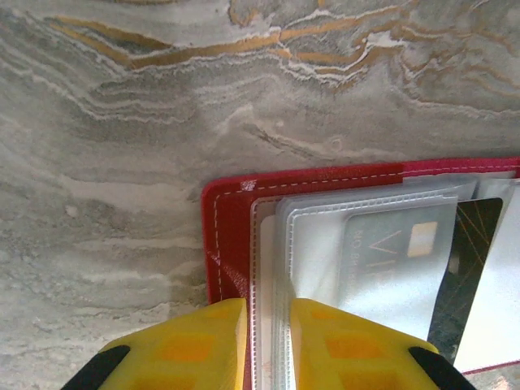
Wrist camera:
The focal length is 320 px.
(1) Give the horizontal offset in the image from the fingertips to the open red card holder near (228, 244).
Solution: left: 0.4 in
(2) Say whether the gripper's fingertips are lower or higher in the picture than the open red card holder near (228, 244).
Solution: lower
